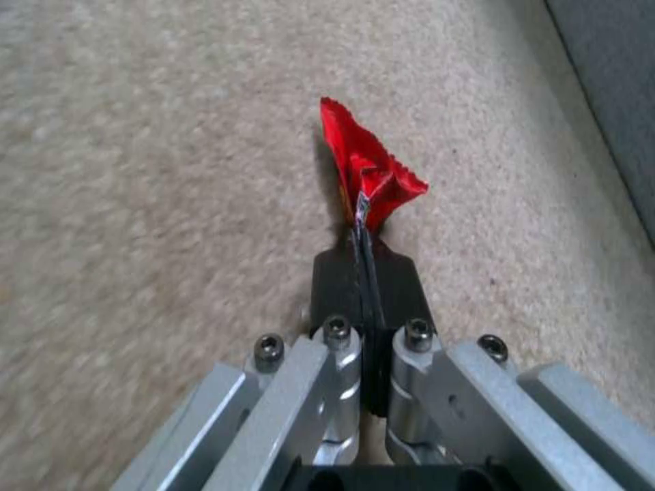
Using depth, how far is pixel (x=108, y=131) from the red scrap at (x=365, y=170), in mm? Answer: 100 millimetres
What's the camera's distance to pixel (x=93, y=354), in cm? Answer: 9.3 centimetres
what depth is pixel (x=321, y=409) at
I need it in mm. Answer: 77 millimetres
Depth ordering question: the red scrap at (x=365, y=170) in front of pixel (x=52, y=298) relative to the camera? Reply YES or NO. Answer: NO
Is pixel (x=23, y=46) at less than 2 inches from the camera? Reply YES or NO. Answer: NO
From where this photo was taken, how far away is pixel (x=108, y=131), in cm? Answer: 12.0 centimetres
